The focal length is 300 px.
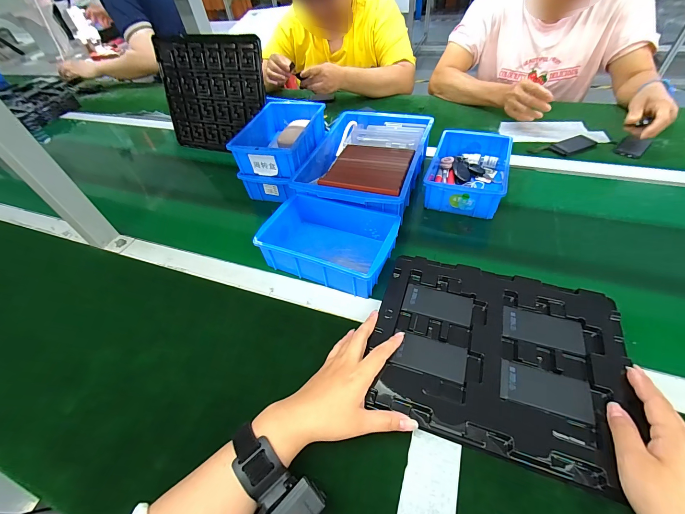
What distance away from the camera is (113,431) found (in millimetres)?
357

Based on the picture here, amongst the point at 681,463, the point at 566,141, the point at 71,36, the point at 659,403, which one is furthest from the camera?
the point at 71,36

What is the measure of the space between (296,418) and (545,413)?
0.254 m

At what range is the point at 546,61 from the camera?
2.809 feet

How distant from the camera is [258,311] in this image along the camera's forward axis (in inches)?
17.39

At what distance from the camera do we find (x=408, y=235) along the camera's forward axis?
53.2cm

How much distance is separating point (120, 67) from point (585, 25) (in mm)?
1701

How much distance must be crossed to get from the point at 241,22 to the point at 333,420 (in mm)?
2230

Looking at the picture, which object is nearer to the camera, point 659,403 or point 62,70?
point 659,403

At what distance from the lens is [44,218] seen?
0.631m

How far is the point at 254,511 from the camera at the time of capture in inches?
10.94

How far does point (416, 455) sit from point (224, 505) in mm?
186

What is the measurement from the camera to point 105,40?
1.660 m

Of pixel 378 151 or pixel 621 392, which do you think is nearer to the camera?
pixel 621 392

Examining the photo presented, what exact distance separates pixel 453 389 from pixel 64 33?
2462 mm

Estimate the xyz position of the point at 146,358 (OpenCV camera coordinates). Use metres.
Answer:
(-0.263, 0.137, 0.409)

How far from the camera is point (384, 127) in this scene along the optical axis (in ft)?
2.127

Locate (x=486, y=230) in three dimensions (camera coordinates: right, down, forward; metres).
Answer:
(0.250, -0.046, 0.526)

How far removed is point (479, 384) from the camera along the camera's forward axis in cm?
33.2

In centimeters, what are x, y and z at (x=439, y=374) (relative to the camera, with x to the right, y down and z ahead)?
(11.1, 13.4, 34.6)

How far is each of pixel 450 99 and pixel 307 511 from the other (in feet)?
3.235

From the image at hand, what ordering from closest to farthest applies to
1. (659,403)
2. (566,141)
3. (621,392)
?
(659,403), (621,392), (566,141)

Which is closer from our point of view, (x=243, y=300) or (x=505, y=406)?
(x=505, y=406)
